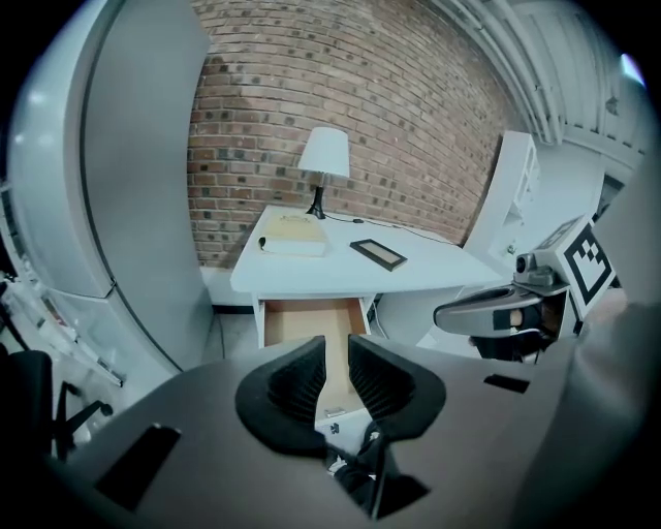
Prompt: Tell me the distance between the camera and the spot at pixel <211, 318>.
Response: 824 mm

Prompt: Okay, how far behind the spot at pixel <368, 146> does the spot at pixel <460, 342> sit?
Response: 354 mm

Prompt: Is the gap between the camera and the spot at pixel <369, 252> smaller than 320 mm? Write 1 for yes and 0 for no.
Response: 0

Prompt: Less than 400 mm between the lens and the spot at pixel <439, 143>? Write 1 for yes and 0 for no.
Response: 0

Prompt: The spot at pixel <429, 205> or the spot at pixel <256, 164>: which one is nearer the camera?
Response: the spot at pixel <256, 164>

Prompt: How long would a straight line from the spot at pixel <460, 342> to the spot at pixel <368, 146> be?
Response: 1629 mm

